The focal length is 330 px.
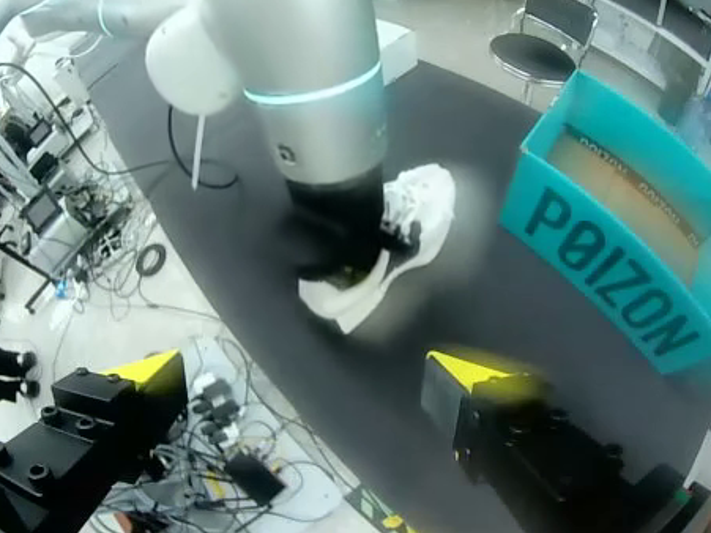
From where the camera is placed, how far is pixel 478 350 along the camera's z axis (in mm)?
412

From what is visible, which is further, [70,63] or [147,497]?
[70,63]

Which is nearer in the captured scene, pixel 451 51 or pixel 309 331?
pixel 309 331

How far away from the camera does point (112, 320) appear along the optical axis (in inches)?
53.91

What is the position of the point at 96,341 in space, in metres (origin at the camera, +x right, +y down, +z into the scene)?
(-1.324, 0.433, 1.328)

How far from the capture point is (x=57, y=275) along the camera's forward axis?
1.471 meters

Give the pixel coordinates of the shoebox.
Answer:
[620, 251]

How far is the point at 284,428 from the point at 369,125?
40.91 inches

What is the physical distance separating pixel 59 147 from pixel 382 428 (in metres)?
3.484

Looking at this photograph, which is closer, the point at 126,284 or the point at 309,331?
the point at 309,331

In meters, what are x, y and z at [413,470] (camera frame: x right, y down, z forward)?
(0.081, 0.256, 0.358)

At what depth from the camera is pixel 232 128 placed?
674 mm

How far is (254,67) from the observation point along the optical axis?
16.0 centimetres

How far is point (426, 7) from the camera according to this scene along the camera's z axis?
2266mm

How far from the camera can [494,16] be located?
209.8cm

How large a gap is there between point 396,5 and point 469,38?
897 millimetres

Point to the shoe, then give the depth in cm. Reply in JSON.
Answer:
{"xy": [398, 235], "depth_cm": 33.3}

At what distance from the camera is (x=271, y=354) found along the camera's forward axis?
1.467ft

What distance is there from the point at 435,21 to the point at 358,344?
2.751 m
